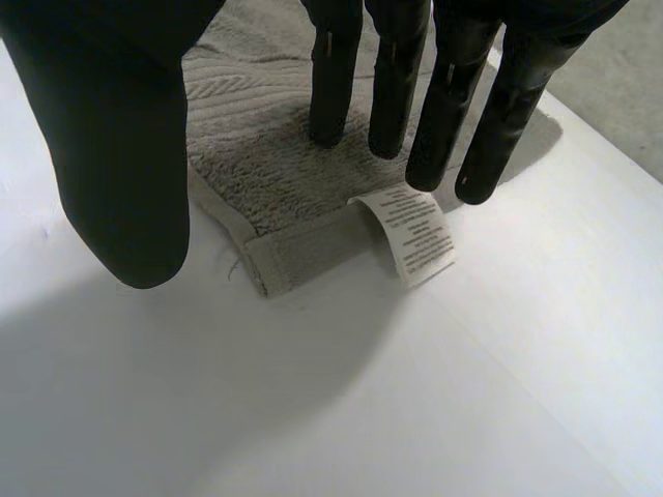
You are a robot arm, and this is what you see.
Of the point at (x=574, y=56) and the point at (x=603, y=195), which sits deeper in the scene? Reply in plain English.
The point at (x=574, y=56) is further away.
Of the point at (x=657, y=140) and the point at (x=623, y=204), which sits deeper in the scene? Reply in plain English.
The point at (x=657, y=140) is further away.
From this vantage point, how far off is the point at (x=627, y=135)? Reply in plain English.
Around 54.5 cm.
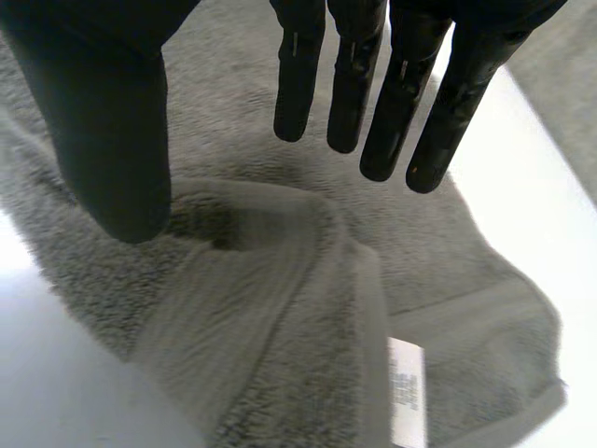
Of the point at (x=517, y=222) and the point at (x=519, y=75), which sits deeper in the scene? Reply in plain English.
The point at (x=519, y=75) is further away.
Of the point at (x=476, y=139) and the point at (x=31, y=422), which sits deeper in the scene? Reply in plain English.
The point at (x=476, y=139) is further away.
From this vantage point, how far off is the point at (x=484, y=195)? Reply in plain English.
Around 42.1 cm.
